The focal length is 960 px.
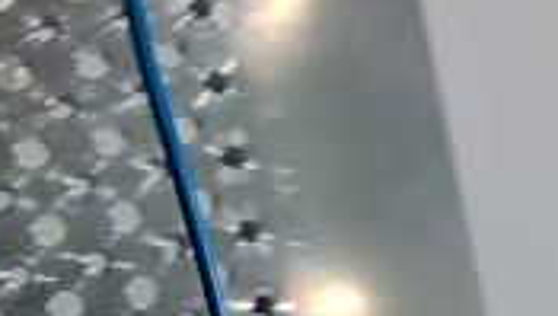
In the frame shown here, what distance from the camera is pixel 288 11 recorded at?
0.865 ft

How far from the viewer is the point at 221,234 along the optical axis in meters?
0.250

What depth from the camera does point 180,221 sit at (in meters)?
0.247

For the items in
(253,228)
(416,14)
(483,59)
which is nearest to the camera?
(253,228)

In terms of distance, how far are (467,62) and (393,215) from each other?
5.8 cm

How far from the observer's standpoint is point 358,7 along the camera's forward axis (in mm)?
269

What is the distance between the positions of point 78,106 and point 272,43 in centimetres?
5.5

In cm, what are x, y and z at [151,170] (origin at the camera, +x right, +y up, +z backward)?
(-3.3, -0.3, -24.8)

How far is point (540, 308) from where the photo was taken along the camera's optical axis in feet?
0.951

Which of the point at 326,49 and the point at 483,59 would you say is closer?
the point at 326,49

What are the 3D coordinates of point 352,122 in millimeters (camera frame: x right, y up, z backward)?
(20, 9, -264)

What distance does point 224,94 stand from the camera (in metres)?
0.256

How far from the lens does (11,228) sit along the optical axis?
23.6cm

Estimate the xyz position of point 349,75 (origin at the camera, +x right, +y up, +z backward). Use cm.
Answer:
(1.9, 2.2, -26.5)

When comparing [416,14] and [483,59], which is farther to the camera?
[483,59]

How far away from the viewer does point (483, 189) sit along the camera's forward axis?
0.950 feet

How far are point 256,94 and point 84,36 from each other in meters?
0.047

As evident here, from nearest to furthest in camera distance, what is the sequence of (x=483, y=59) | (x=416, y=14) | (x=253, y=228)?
(x=253, y=228)
(x=416, y=14)
(x=483, y=59)

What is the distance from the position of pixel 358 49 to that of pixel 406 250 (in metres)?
0.056

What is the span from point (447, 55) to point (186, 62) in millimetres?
83

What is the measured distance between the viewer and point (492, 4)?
29.7 cm

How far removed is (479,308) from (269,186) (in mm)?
68
